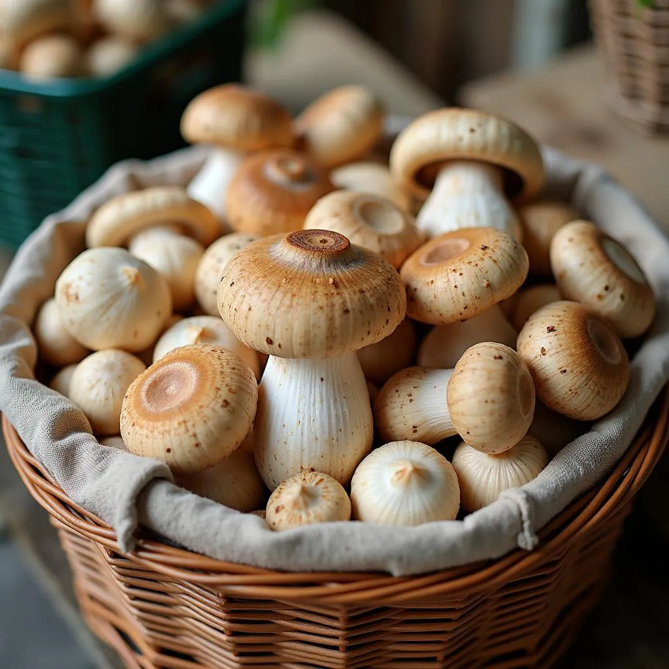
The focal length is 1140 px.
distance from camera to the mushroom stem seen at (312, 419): 43.4 centimeters
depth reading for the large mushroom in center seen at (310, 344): 40.3 centimeters
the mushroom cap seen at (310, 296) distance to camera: 40.3 centimeters
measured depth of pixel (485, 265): 43.3 centimeters
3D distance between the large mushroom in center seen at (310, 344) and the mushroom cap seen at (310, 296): 1.7 centimeters
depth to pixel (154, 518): 39.7 centimeters
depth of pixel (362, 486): 41.6 centimeters
